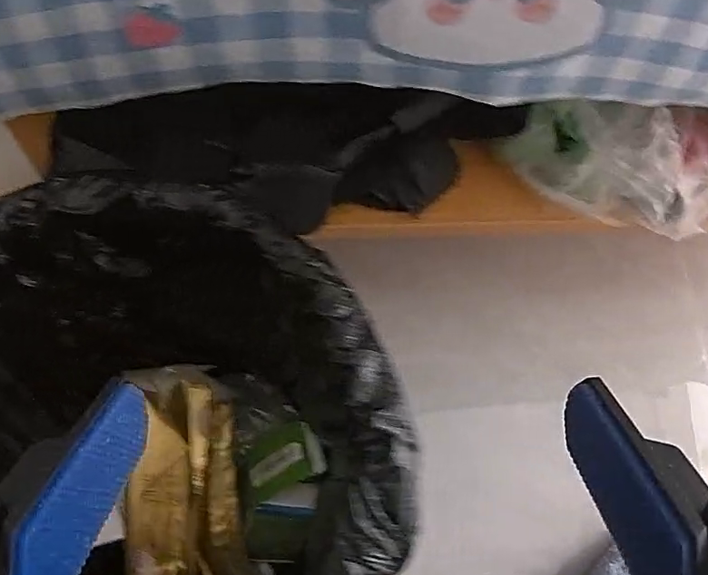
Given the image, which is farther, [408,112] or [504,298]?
[504,298]

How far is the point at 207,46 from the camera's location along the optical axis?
0.213 metres

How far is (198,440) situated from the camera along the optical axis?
34.4 cm

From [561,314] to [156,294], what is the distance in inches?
14.72

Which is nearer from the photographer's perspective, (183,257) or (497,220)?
(183,257)

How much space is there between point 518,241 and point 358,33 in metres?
0.378

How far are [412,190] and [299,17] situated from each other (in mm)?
169

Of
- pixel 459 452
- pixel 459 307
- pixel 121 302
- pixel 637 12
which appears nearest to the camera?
pixel 637 12

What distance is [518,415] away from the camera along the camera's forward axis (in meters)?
0.480

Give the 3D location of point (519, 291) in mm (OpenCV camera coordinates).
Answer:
(160, 5, 527)

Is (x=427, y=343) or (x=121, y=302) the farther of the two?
(x=427, y=343)

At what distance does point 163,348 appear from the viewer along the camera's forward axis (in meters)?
0.385

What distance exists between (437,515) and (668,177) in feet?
1.057

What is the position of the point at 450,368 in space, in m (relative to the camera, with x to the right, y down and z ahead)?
(0.086, 0.074, 0.496)

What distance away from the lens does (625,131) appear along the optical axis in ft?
0.983

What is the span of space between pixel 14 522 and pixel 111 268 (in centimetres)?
25.2

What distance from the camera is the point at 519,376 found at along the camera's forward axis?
49.4 cm

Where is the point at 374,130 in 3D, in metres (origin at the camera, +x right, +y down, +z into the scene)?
(0.013, -0.098, 0.341)

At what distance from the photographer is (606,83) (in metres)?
0.237

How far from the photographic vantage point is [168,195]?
257 millimetres

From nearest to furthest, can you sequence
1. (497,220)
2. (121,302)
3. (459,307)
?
(121,302)
(497,220)
(459,307)

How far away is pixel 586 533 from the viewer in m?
0.437

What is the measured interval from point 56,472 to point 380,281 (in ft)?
1.487
